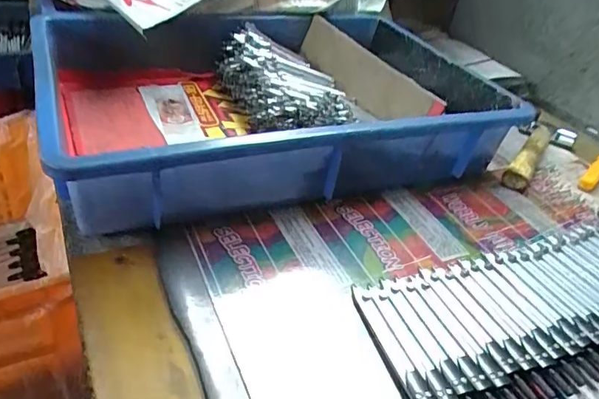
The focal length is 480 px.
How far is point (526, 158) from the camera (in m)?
0.515
